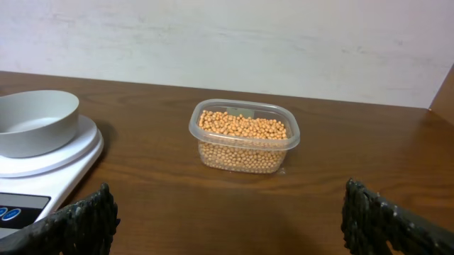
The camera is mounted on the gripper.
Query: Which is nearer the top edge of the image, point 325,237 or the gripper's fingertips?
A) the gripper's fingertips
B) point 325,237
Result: A
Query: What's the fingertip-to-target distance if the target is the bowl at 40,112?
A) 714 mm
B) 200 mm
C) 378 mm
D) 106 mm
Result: C
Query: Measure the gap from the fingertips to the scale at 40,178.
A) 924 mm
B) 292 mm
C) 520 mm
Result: B
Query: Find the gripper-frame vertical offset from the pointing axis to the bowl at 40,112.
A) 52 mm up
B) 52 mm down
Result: B
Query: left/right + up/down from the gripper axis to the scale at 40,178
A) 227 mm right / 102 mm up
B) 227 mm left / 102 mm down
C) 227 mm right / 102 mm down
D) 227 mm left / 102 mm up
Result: B
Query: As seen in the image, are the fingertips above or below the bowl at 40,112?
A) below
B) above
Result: A
